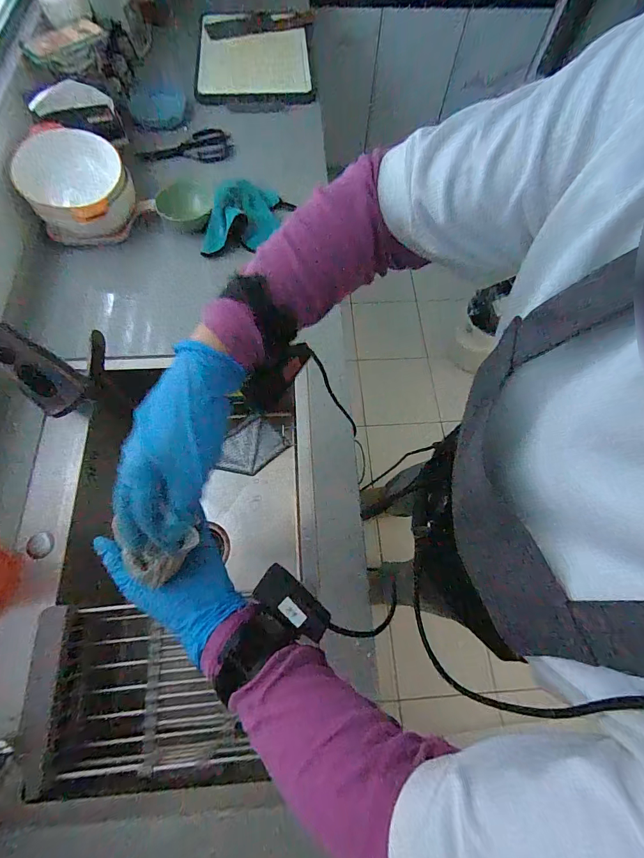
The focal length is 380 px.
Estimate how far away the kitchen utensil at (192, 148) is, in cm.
87.8
